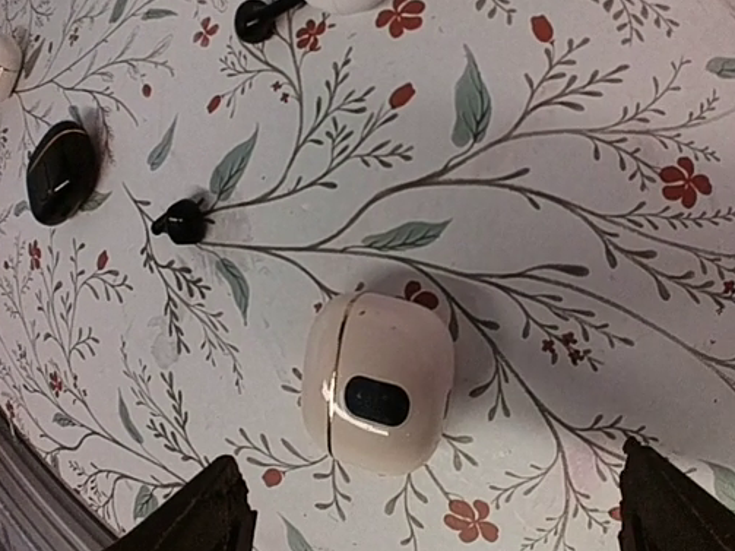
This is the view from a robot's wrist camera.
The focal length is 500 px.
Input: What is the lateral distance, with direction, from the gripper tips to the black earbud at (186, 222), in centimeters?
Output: left 9.2 cm
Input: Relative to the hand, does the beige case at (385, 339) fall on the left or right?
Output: left
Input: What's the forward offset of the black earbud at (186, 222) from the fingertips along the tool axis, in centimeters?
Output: about 9.7 cm
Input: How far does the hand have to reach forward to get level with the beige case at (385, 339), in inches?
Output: about 1.7 in
